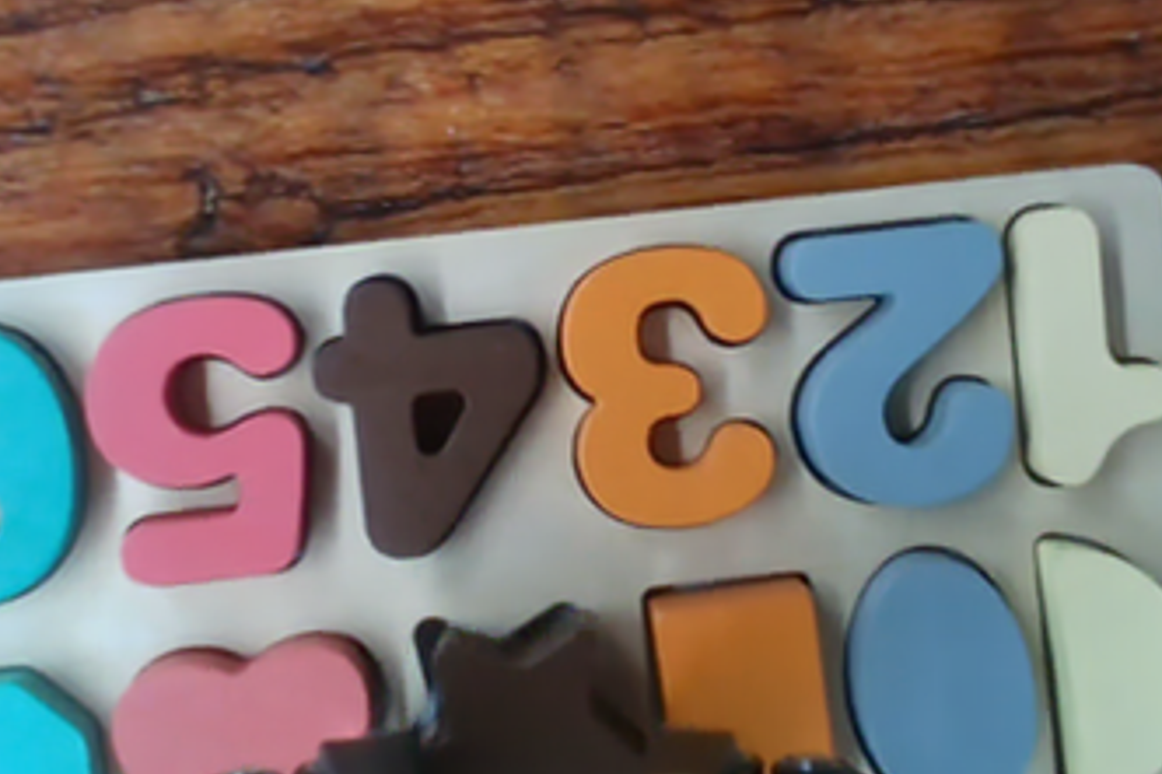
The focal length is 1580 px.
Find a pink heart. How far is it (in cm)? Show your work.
Location: (215, 716)
Edge pixels: (112, 743), (371, 680)
Span in pixels = √((371 − 112)² + (743 − 680)²) = 267 px
Actual span ≈ 4.1 cm
Depth = focal length × actual span ÷ span in pixels = 1580 × 4.1 ÷ 267 = 24.3 cm
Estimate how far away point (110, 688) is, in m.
0.251
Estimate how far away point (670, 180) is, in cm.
26.8
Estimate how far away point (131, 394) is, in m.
0.245
